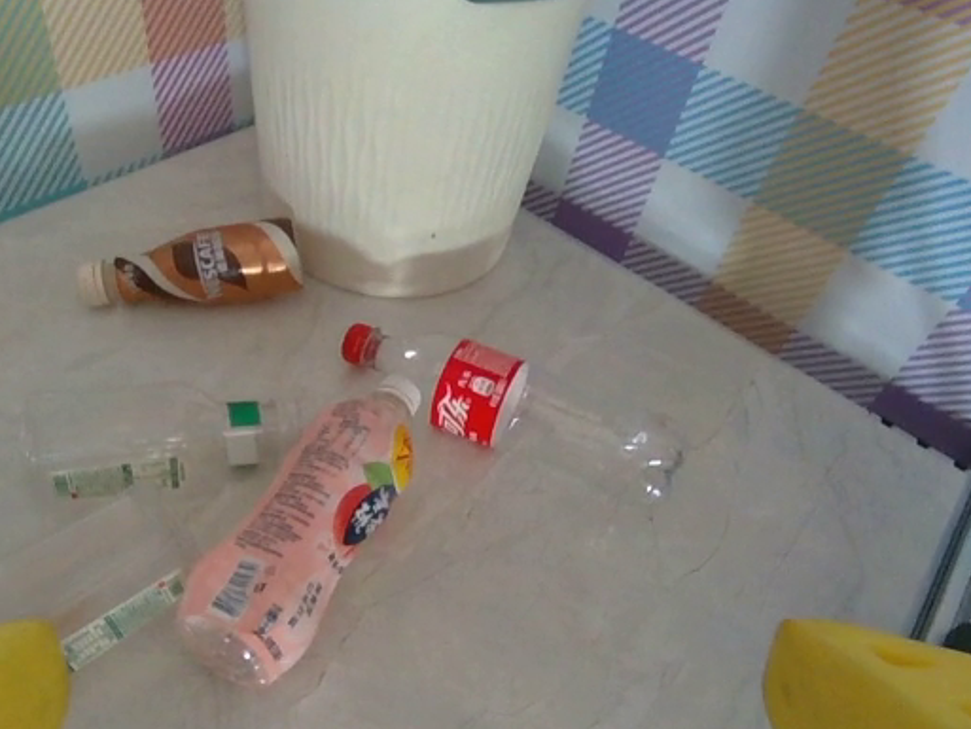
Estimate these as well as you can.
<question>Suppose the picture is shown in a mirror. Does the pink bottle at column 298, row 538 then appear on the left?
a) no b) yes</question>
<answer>a) no</answer>
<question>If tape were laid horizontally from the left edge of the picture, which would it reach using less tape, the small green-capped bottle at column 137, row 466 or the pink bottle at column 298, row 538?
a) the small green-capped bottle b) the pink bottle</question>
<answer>a) the small green-capped bottle</answer>
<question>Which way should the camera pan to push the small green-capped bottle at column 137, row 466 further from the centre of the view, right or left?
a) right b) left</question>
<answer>a) right</answer>
